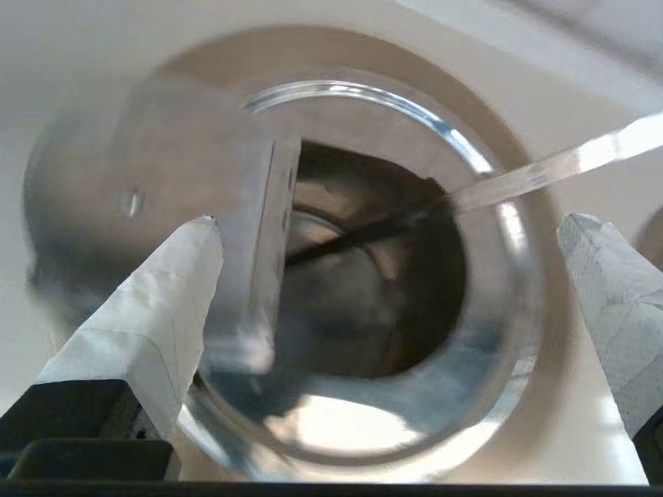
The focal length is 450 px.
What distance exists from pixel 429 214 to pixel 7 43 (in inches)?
9.97

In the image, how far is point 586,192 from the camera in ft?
1.098

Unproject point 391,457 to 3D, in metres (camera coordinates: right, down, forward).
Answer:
(0.034, 0.116, 0.244)

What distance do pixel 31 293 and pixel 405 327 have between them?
0.195m

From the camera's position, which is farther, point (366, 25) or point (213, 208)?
point (366, 25)

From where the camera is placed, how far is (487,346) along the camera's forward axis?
0.279 metres

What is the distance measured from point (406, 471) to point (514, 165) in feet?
0.705

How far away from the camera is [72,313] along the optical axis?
20.5 centimetres

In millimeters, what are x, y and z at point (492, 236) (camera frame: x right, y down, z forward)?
(110, -8, 300)

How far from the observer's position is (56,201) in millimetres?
189

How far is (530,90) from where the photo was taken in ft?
1.122

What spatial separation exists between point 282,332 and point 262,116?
5.02 inches

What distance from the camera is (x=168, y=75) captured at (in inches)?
10.24

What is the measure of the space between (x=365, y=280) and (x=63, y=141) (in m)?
0.167

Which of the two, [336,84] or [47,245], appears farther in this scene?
[336,84]

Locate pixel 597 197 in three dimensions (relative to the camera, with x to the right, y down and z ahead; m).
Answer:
(0.206, -0.039, 0.336)

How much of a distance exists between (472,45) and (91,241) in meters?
0.295

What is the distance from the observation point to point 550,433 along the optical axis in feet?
0.905

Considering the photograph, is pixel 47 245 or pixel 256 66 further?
pixel 256 66

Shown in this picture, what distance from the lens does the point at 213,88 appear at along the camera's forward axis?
10.39 inches

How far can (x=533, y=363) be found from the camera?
28.5 centimetres
